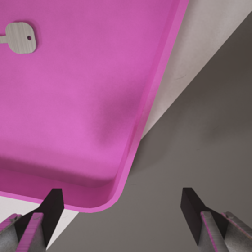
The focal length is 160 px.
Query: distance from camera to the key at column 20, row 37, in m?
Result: 0.151
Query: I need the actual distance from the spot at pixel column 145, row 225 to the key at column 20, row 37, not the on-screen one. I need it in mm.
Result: 272
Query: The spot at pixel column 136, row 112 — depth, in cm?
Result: 18.0
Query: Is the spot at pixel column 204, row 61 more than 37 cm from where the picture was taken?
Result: No.
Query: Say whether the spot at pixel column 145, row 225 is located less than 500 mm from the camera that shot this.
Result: Yes.
